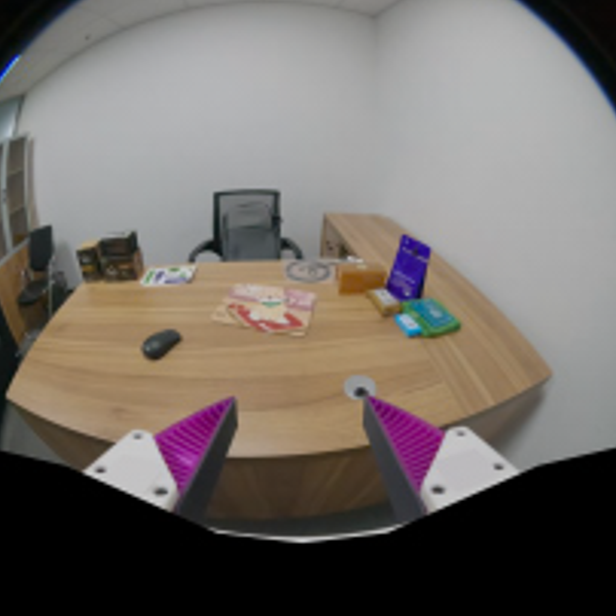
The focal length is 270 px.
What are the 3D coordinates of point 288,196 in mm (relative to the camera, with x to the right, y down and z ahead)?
(-149, -853, 1923)

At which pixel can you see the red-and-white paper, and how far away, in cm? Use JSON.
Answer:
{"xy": [260, 315], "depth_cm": 70.2}

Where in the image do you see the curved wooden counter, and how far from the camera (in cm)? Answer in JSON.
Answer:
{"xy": [266, 373], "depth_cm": 54.5}

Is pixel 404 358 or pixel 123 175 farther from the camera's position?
pixel 123 175

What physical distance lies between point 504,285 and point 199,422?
3.610 ft

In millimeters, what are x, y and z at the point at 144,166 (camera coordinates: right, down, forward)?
(-1236, -1070, 1525)

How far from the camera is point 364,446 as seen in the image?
0.416 metres

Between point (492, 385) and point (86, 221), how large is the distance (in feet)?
9.041

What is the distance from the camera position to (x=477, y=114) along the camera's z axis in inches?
28.67

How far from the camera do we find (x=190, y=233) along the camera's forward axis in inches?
75.77

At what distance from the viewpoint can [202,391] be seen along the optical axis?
0.482 meters

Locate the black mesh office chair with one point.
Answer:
(245, 227)

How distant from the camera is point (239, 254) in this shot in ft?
4.718

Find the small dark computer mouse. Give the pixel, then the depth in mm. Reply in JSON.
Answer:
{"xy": [160, 346], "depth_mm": 534}

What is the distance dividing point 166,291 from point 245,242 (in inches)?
29.60

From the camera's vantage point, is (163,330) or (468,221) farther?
(468,221)

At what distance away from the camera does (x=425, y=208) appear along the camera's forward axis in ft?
4.322

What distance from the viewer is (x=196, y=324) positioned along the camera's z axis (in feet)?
2.135

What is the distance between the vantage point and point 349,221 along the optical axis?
5.051ft

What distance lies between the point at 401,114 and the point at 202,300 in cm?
164.7

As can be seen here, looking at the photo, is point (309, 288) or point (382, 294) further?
point (309, 288)
